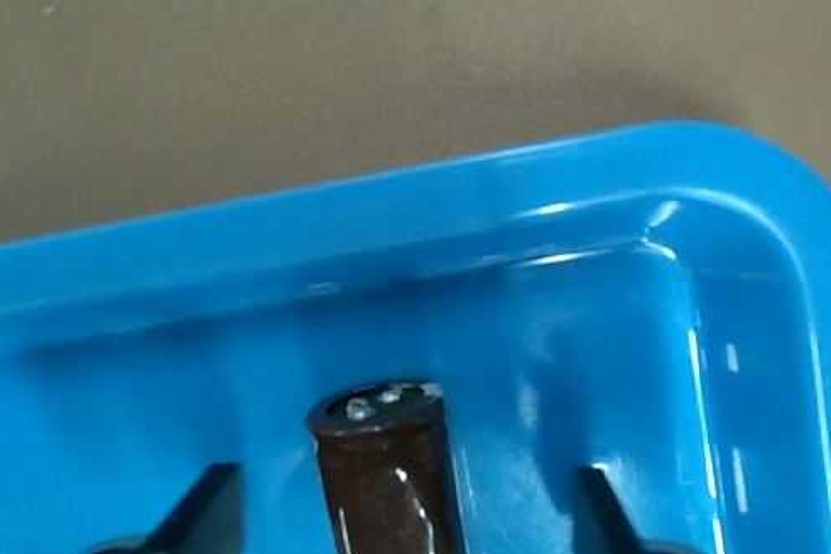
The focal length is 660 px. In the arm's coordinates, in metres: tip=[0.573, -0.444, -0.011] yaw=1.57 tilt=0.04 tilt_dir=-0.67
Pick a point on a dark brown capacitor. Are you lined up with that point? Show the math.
Dark brown capacitor: pixel (396, 526)
Spot straight below the gripper: (406, 509)
Error right in the image ≈ 0.001 m
Error up in the image ≈ 0.014 m, after correcting for the viewing angle (in raw pixels, the point is below the landing spot)
Image right, in the arm's axes = (cos(yaw), sin(yaw)) = (cos(1.57), sin(1.57)) = (0.001, 1.000)
Image up, in the arm's axes = (-sin(yaw), cos(yaw)) = (-1.000, 0.001)
Move = error right · image right + error up · image up = 0.001 · (0.001, 1.000) + 0.014 · (-1.000, 0.001) = (-0.014, 0.001) m
New position = tip + move = (0.573, -0.444) + (-0.014, 0.001) = (0.559, -0.443) m
Distance to move = √((-0.014)² + 0.001²) = 0.014 m
Lined up (within 0.02 m)? 0.014 < 0.02, so yes
